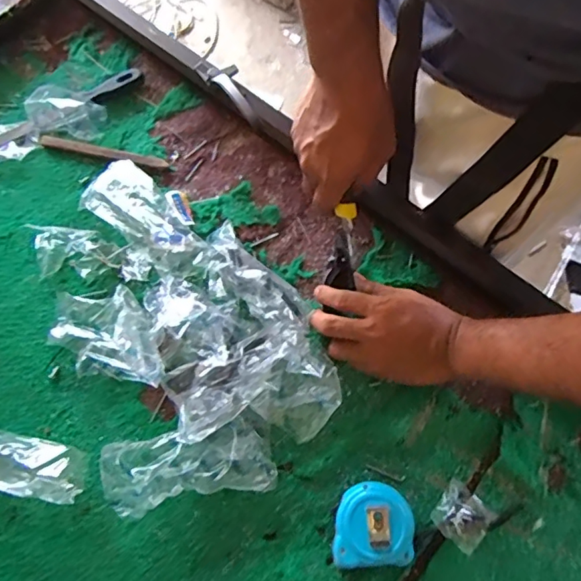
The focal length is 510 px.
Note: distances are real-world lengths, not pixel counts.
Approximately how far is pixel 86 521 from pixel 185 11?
154.5cm

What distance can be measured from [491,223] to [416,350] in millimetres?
139

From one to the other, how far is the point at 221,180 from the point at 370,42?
10.39 inches

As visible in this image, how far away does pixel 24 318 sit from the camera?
54.1 cm

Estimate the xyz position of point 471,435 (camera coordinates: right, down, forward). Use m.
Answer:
(0.175, 0.140, 0.494)

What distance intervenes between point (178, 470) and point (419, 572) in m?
0.23

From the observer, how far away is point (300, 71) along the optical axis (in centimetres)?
149.8

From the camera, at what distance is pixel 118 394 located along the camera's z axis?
51.3 cm

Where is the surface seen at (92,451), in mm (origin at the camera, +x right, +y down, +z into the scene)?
(-191, 154, 492)

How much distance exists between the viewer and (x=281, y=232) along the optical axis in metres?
0.57

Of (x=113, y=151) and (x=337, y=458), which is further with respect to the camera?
(x=113, y=151)

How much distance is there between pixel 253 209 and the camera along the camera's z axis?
1.907 ft

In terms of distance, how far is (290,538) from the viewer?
1.524ft

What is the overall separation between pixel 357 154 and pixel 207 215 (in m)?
0.21

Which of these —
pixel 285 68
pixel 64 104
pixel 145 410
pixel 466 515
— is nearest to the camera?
pixel 466 515

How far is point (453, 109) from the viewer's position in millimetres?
439

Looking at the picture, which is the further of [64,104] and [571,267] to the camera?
[571,267]

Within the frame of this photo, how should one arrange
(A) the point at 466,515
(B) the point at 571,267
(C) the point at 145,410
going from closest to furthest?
(A) the point at 466,515 → (C) the point at 145,410 → (B) the point at 571,267

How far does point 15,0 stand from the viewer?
0.66 metres

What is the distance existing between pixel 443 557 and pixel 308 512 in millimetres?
127

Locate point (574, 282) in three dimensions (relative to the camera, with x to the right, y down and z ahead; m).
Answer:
(0.689, -0.019, 1.243)

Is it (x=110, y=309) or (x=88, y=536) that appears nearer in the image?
(x=88, y=536)

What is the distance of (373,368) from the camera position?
496 millimetres
